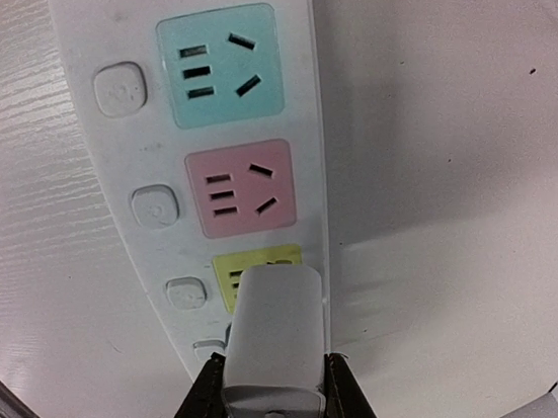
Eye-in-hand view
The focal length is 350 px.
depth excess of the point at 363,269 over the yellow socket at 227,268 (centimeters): 5.2
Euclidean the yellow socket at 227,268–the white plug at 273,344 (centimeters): 5.1
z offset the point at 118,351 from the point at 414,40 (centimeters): 7.4
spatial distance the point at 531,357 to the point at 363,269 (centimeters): 31.9
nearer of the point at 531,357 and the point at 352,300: point at 352,300
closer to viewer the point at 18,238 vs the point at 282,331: point at 282,331
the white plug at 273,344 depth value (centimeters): 8.5
